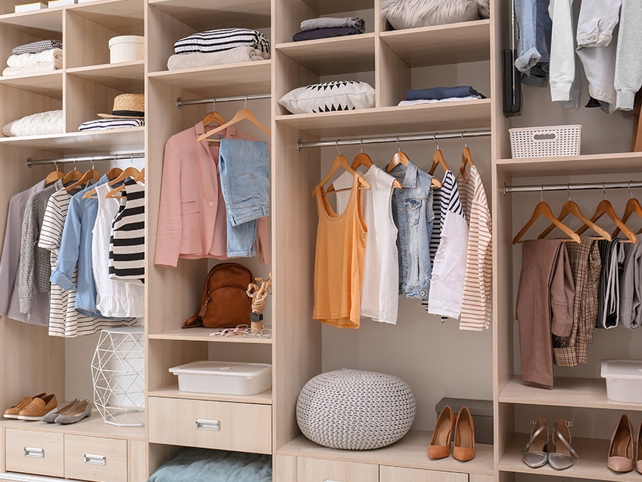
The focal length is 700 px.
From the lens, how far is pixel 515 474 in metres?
2.94

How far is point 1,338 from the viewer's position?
3.41 m

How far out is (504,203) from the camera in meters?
2.81

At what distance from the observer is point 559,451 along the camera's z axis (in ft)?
8.65

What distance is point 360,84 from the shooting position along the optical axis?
2.80 m

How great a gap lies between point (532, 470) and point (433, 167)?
4.17ft

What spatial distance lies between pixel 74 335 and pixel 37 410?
0.41 meters

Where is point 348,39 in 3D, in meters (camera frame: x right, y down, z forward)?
(0.11, -0.80, 2.78)

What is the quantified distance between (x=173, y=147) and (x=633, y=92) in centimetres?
189

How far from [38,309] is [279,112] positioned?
1.61 metres

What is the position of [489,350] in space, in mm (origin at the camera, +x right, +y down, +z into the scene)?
(745, 486, 3109)

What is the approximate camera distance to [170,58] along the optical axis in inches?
120

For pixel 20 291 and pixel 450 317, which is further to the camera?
pixel 20 291

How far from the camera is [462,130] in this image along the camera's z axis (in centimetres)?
312

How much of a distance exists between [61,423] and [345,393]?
140cm

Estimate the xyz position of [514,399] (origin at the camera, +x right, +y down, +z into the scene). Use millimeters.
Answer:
(705, 576, 2556)

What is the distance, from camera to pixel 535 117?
3048 millimetres

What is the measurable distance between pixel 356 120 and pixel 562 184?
90 centimetres

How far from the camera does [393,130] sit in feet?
10.4

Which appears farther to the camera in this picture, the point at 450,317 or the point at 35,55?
the point at 35,55

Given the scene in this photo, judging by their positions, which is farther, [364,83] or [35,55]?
[35,55]
